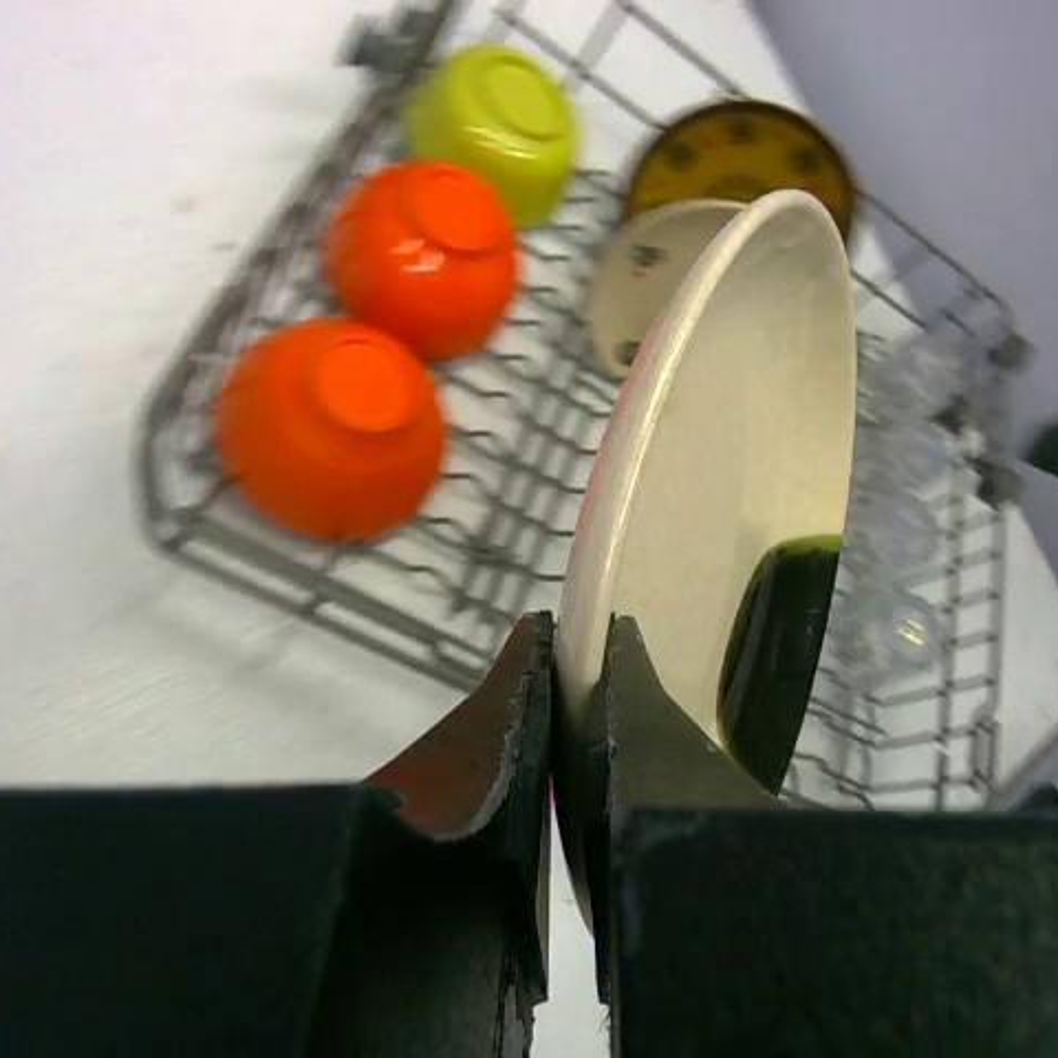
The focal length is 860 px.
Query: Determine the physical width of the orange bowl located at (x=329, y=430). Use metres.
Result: roughly 0.10 m
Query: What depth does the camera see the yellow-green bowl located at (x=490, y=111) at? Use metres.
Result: Maybe 0.48 m.
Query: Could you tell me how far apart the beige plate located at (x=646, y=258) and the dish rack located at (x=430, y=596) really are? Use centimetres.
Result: Somewhere around 22 cm.
